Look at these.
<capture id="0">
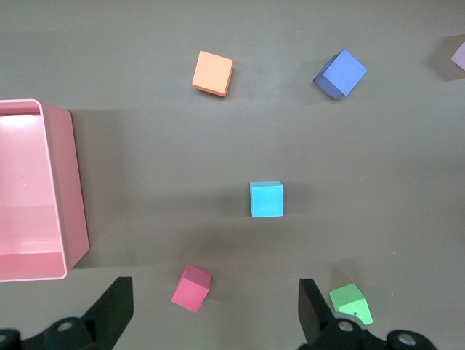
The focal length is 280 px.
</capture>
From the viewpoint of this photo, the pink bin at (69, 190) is 534 mm away.
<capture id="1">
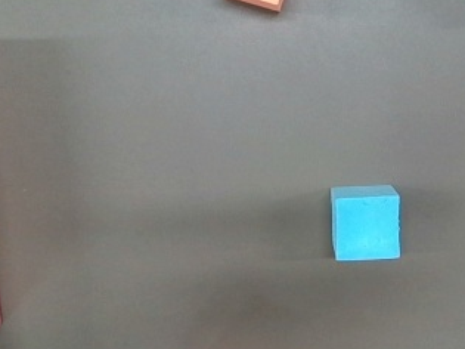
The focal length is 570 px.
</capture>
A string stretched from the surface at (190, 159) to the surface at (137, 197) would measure 68 mm.
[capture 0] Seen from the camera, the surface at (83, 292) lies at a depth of 627 mm.
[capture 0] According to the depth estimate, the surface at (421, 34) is 548 mm from the camera.
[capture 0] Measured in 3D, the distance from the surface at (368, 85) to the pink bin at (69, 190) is 622 mm.
